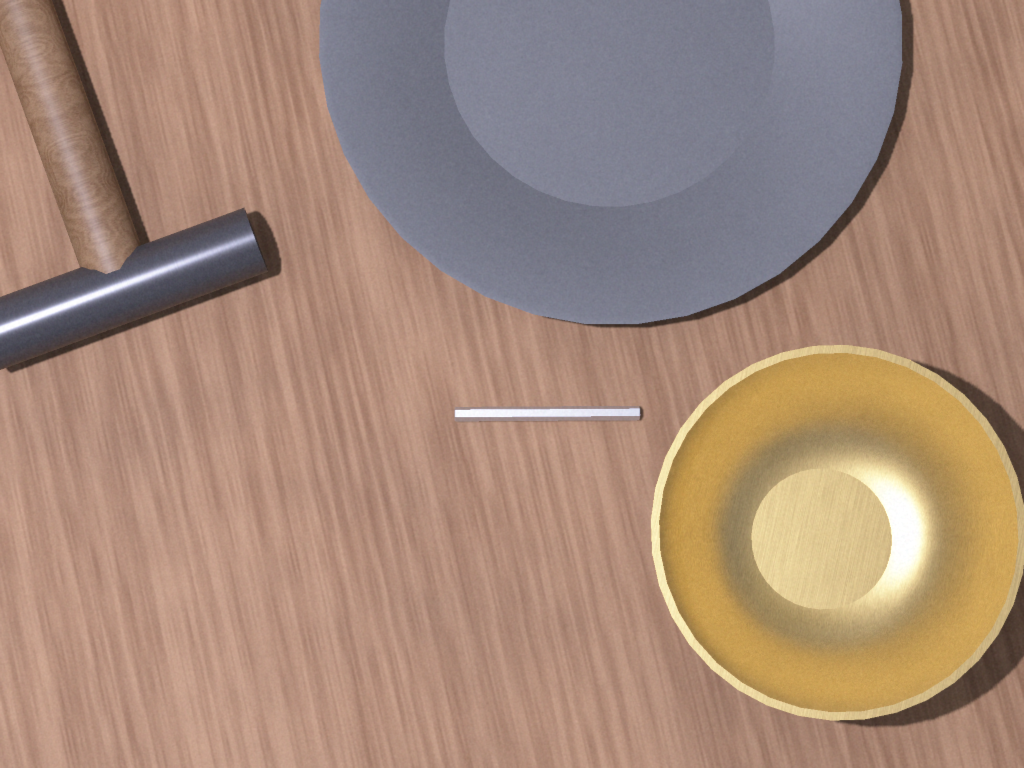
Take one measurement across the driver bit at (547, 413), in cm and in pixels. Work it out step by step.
True size ≈ 7.1 cm
Edges: (455, 413), (639, 413)
Apparent size = 639 - 455 = 184 px
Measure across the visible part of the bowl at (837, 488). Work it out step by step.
True size ≈ 13.7 cm
Edges: (837, 345), (837, 719)
Apparent size = 719 - 345 = 374 px
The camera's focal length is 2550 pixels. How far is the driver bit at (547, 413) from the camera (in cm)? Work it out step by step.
Distance = focal length · true size / apparent size = 2550 · 7.1 / 184 = 98.4 cm
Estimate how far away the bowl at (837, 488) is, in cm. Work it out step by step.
Distance = focal length · true size / apparent size = 2550 · 13.7 / 374 = 93.4 cm
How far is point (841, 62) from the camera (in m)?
1.00
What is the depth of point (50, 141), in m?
0.98
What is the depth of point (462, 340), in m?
1.00
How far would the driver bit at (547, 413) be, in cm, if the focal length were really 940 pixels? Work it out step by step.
Distance = focal length · true size / apparent size = 940 · 7.1 / 184 = 36.3 cm
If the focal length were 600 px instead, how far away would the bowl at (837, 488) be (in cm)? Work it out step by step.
Distance = focal length · true size / apparent size = 600 · 13.7 / 374 = 22.0 cm
